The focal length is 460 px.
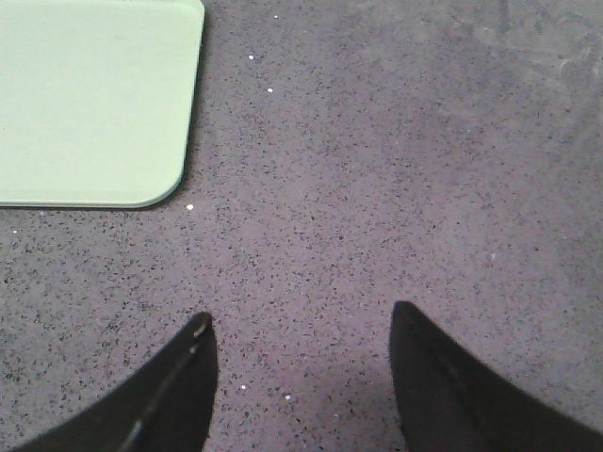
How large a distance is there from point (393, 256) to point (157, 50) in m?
0.297

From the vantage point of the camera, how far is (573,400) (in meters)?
0.295

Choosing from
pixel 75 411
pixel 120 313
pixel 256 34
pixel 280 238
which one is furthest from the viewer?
pixel 256 34

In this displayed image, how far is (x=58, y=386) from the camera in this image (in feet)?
0.921

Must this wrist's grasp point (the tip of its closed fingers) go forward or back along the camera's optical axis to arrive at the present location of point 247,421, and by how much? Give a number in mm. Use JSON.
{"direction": "forward", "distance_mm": 160}

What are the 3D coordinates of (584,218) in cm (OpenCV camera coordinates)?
(22.7, 0.3, 37.2)

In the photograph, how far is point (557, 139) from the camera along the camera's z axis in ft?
1.369

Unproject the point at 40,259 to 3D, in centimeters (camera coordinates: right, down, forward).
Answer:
(-17.9, 3.1, 32.4)

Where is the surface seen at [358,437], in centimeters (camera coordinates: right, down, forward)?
(3.5, 13.1, 27.5)

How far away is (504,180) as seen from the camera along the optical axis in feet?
1.274

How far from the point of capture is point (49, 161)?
0.368m

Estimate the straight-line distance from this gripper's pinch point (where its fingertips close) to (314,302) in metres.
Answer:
0.204

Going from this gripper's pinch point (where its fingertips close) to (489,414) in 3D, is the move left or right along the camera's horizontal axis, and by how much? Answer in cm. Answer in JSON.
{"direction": "right", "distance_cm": 2.5}

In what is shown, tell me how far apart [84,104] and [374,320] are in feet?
0.994

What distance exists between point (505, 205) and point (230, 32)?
1.015 ft

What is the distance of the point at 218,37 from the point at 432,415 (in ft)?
1.474

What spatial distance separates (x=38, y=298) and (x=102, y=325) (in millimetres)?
48

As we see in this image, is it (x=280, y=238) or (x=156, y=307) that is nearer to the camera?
(x=156, y=307)

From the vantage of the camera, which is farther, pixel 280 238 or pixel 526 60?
pixel 526 60

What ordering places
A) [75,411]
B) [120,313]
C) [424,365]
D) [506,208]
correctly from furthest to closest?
[506,208] > [120,313] > [75,411] > [424,365]

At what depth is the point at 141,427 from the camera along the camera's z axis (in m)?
0.067

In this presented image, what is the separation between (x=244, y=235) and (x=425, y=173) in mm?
160

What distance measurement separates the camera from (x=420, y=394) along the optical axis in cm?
9.2

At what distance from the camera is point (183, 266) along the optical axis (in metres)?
0.327

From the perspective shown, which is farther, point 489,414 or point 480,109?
point 480,109

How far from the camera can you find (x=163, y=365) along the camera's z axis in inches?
3.41

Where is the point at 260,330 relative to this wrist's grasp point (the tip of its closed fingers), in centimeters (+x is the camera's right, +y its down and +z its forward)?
(-2.8, 4.4, 18.9)
